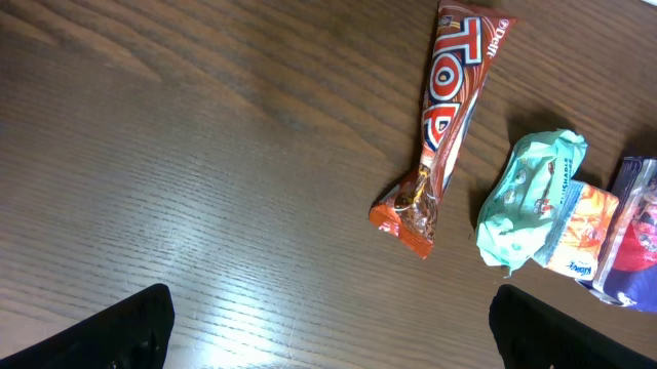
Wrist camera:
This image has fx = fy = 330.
Prompt: What length does the green packet have, in cm?
Response: 10.8 centimetres

Prompt: At what distance from the camera does the red snack bag appear, in cm?
Response: 20.9 centimetres

